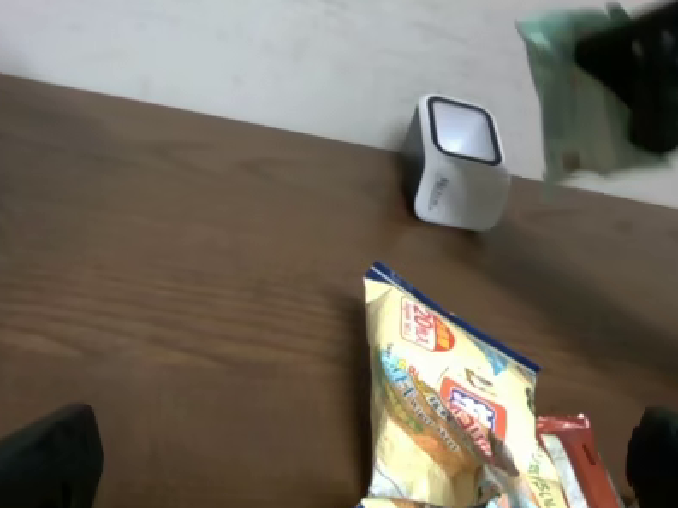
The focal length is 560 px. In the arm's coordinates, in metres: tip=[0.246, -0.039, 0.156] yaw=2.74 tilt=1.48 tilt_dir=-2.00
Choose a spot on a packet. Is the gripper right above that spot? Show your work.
Packet: pixel (576, 94)
Spot straight below the gripper: below the picture
Offset right in the picture ~ 0.138 m
Offset up in the picture ~ 0.282 m
Picture right, in the arm's axes = (cos(yaw), sin(yaw)) = (cos(2.74), sin(2.74)) = (-0.920, 0.391)
Picture up, in the arm's axes = (-sin(yaw), cos(yaw)) = (-0.391, -0.920)
Move = offset right * picture right + offset up * picture up = 0.138 * (-0.920, 0.391) + 0.282 * (-0.391, -0.920) = (-0.237, -0.205) m
Goal = tip + move = (0.246, -0.039) + (-0.237, -0.205) = (0.009, -0.244) m
Distance to move = sqrt((-0.237)**2 + (-0.205)**2) = 0.313 m
Lined up (within 0.02 m)? 0.313 >= 0.02, so no
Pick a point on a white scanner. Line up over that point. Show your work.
White scanner: pixel (457, 163)
Spot straight below the gripper: below the picture
Offset right in the picture ~ 0.118 m
Offset up in the picture ~ 0.395 m
Picture right, in the arm's axes = (cos(yaw), sin(yaw)) = (cos(2.74), sin(2.74)) = (-0.920, 0.391)
Picture up, in the arm's axes = (-sin(yaw), cos(yaw)) = (-0.391, -0.920)
Move = offset right * picture right + offset up * picture up = 0.118 * (-0.920, 0.391) + 0.395 * (-0.391, -0.920) = (-0.263, -0.317) m
Goal = tip + move = (0.246, -0.039) + (-0.263, -0.317) = (-0.017, -0.356) m
Distance to move = sqrt((-0.263)**2 + (-0.317)**2) = 0.412 m
Already lined up (within 0.02 m)? 0.412 >= 0.02, so no
